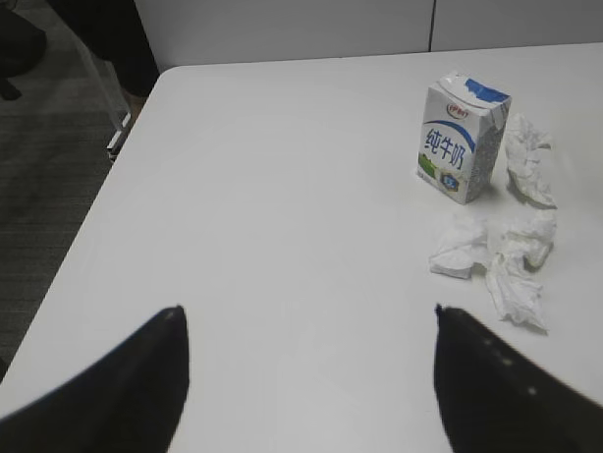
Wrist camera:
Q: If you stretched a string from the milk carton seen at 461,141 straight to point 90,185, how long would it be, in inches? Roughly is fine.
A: Roughly 60 inches in a straight line.
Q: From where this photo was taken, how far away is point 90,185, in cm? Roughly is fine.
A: It's roughly 168 centimetres from the lens.
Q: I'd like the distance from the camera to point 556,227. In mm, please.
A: The camera is 452 millimetres from point 556,227.
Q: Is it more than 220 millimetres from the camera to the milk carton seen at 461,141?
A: yes
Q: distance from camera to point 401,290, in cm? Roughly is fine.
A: About 42 centimetres from the camera.
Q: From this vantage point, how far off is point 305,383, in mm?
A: Roughly 375 millimetres.
